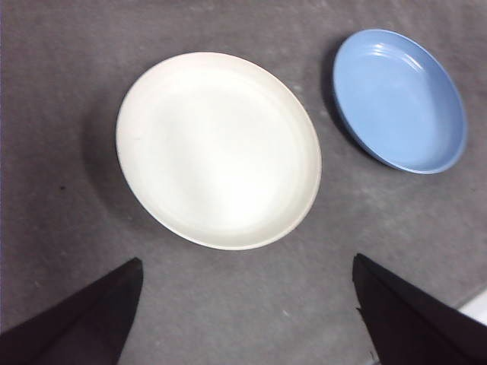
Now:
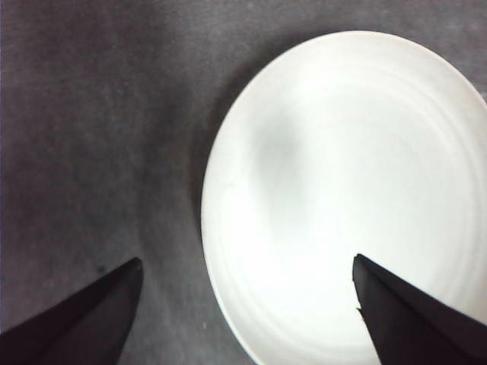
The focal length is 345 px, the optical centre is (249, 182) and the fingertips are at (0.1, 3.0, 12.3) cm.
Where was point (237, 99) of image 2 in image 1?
[133, 87]
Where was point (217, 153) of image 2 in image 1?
[123, 117]
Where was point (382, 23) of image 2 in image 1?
[224, 51]
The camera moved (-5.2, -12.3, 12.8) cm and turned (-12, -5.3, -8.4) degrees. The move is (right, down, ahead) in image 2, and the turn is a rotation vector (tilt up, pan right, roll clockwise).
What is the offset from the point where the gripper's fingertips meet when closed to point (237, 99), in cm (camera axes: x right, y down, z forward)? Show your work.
Match in image 1: (133, 87)
Lens distortion: small
Corrected for the turn = (133, 87) rotated by (12, 5.3, 8.4) degrees = (180, -8)
Shift in y = -8 - 99 = -107 px
Pixels from centre = -8 - 182 = -190 px
Depth = (focal length × move down - pixels from centre × move ahead) / shift = (345 × (-12.3) - (-190) × 12.8) / (-107) = (-4243.5 - (-2432)) / (-107) = -1811.5 / (-107) = 16.9 cm
Right of the camera = (x - centre x) × depth / focal length = (237 - 249) × 16.9 / 345 = -0.6 cm
Down from the camera = (y - centre y) × depth / focal length = (99 - 182) × 16.9 / 345 = -4.1 cm
From the fingertips = (right, down, depth) - fingertips = (-0.6, -4.1, 16.9) - (0.1, 3.0, 12.3) = (-0.7, -7.1, 4.6) cm
If I closed now, would that point be between the fingertips? no
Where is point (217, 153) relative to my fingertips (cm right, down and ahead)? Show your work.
Match in image 1: (123, 117)
Lens distortion: small
Corrected for the turn = (123, 117) rotated by (12, 5.3, 8.4) degrees = (167, 25)
Shift in y = 25 - 153 = -128 px
Pixels from centre = 25 - 182 = -157 px
Depth = (focal length × move down - pixels from centre × move ahead) / shift = (345 × (-12.3) - (-157) × 12.8) / (-128) = (-4243.5 - (-2009.6)) / (-128) = -2233.9 / (-128) = 17.5 cm
Right of the camera = (x - centre x) × depth / focal length = (217 - 249) × 17.5 / 345 = -1.6 cm
Down from the camera = (y - centre y) × depth / focal length = (153 - 182) × 17.5 / 345 = -1.5 cm
From the fingertips = (right, down, depth) - fingertips = (-1.6, -1.5, 17.5) - (0.1, 3.0, 12.3) = (-1.7, -4.5, 5.2) cm
If I closed now, would that point be between the fingertips? no
